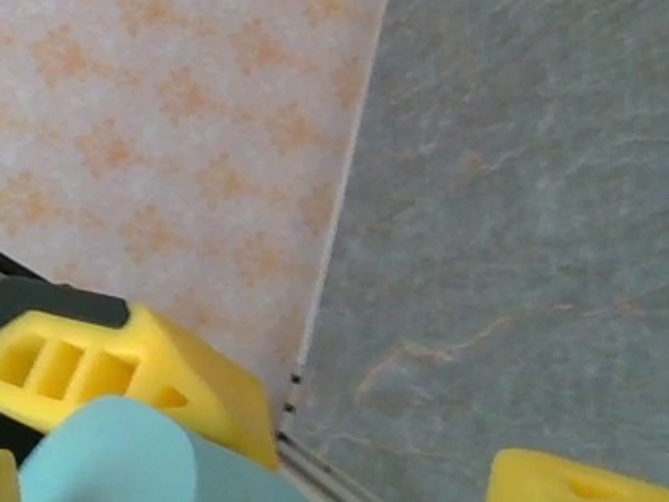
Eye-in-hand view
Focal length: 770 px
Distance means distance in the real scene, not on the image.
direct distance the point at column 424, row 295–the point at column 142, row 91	13.2 inches
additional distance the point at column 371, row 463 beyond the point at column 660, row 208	6.9 inches
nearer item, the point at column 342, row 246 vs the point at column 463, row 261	the point at column 463, row 261
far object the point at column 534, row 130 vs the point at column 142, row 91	the point at column 142, row 91
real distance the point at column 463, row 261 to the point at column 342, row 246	6.8 inches
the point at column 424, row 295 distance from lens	24.2 inches
